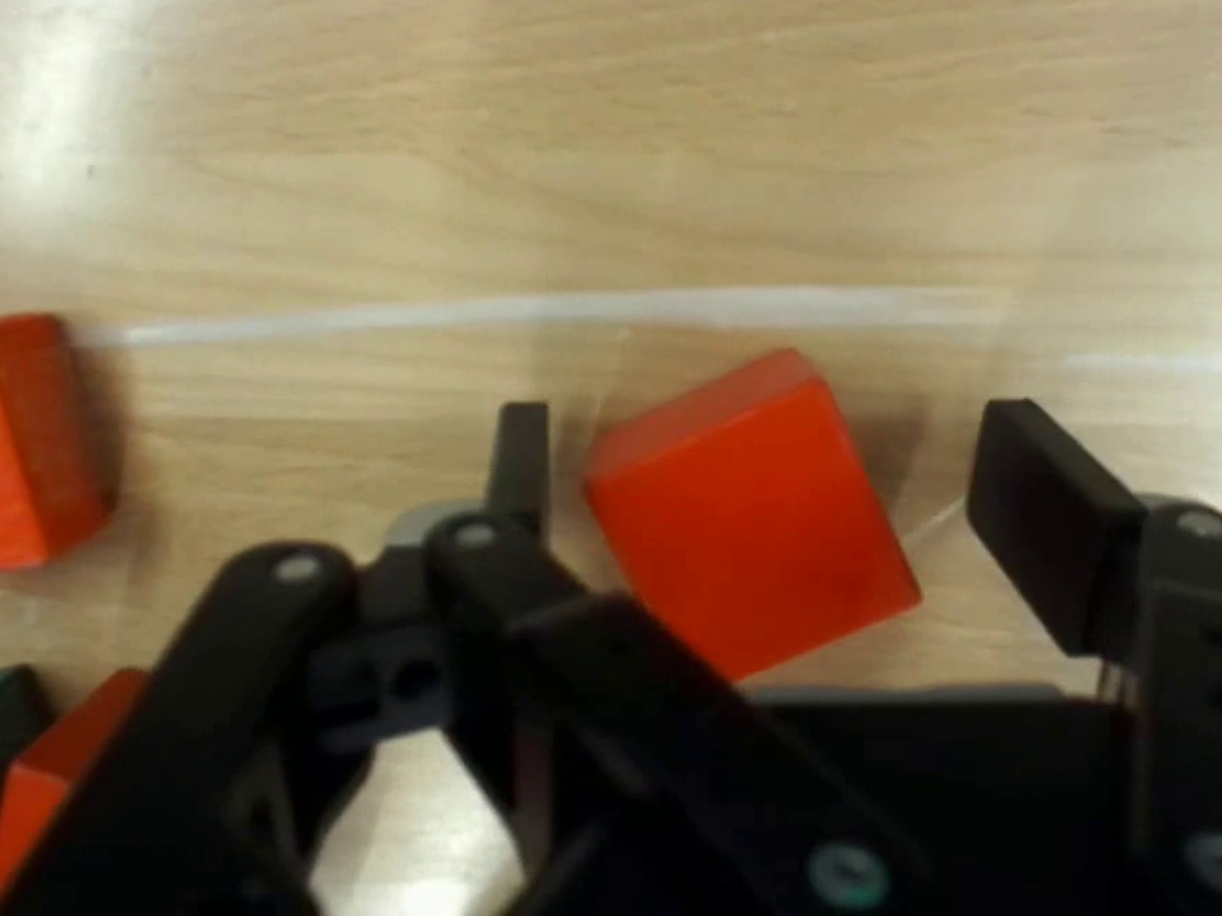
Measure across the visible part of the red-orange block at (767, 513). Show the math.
Real span ≈ 3.7 cm
Edges: (628, 580), (864, 468)
Apparent span = √((864 − 628)² + (580 − 468)²) = 261 px
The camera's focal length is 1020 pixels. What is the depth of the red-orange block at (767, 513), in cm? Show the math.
Distance from the camera = focal length × real span / apparent span = 1020 × 3.7 / 261 = 14.5 cm
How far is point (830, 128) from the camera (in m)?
0.161
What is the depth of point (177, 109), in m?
0.169
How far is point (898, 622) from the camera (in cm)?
17.5
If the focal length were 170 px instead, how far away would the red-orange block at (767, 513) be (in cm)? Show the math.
Distance from the camera = focal length × real span / apparent span = 170 × 3.7 / 261 = 2.4 cm
